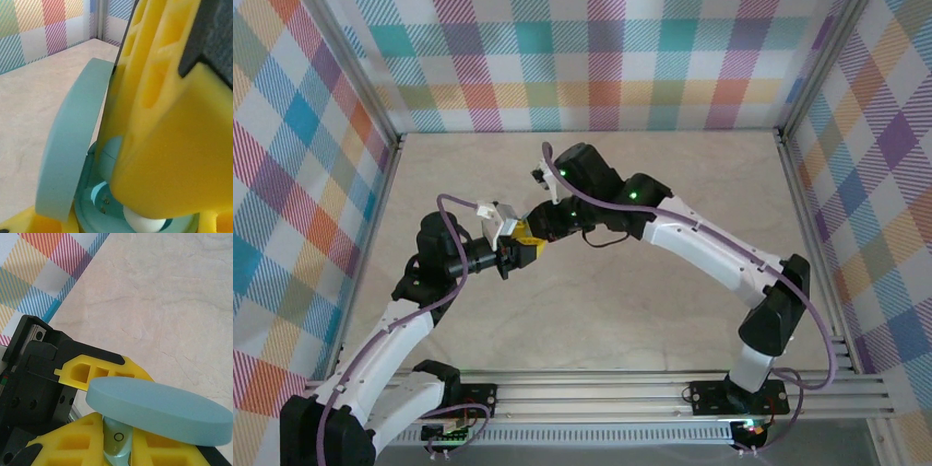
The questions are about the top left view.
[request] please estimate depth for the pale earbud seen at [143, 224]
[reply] It's about 6.2cm away.
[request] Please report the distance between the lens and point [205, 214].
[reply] It's about 6.9cm away.
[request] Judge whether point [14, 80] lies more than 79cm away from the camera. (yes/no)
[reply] no
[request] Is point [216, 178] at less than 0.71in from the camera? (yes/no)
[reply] no
